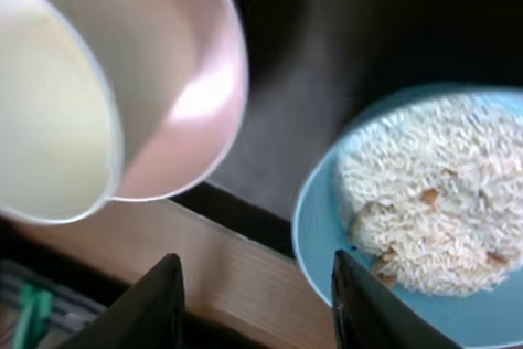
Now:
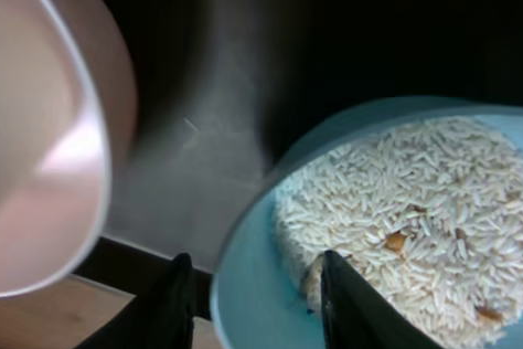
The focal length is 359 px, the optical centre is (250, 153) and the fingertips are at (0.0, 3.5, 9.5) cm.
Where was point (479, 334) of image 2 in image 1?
[488, 274]
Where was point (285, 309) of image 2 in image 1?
[337, 244]
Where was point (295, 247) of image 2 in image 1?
[347, 196]
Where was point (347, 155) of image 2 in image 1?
[399, 125]
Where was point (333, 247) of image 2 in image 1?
[379, 197]
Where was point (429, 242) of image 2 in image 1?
[456, 198]
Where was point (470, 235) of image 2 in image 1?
[490, 196]
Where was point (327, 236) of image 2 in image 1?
[375, 188]
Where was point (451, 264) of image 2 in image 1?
[472, 216]
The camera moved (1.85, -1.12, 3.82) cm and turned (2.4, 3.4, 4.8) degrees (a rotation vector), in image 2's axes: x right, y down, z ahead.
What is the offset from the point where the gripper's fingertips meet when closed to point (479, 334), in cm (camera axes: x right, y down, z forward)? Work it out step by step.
In image 1: (488, 274)
Lens distortion: small
Corrected for the turn = (488, 274) rotated by (-2.4, -3.4, -4.8) degrees = (471, 267)
Parallax in y = 267 - 334 = -67 px
Pixels from centre = 267 - 153 = 114 px
Depth = (focal length · move down - pixels from centre · move ahead) / parallax = (359 · (-1.12) - 114 · 3.82) / (-67) = (-402.08 - 435.48) / (-67) = -837.56 / (-67) = 12.5 cm
Right of the camera ≈ 8.1 cm
Down from the camera ≈ 6.4 cm
From the fingertips = (right, down, depth) - fingertips = (8.1, 6.4, 12.5) - (0.0, 3.5, 9.5) = (8.1, 2.9, 3.0) cm
Between the fingers? no
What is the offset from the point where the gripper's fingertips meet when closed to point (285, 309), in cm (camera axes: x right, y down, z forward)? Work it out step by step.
In image 1: (337, 244)
Lens distortion: small
Corrected for the turn = (337, 244) rotated by (-2.4, -3.4, -4.8) degrees = (323, 252)
Parallax in y = 252 - 309 = -57 px
Pixels from centre = 252 - 153 = 99 px
Depth = (focal length · move down - pixels from centre · move ahead) / parallax = (359 · (-1.12) - 99 · 3.82) / (-57) = (-402.08 - 378.18) / (-57) = -780.26 / (-57) = 13.7 cm
Right of the camera = (x - centre x) · depth / focal length = (285 - 250) · 13.7 / 359 = 1.3 cm
Down from the camera = (y - centre y) · depth / focal length = (309 - 153) · 13.7 / 359 = 6.0 cm
From the fingertips = (right, down, depth) - fingertips = (1.3, 6.0, 13.7) - (0.0, 3.5, 9.5) = (1.3, 2.5, 4.2) cm
Between the fingers? no
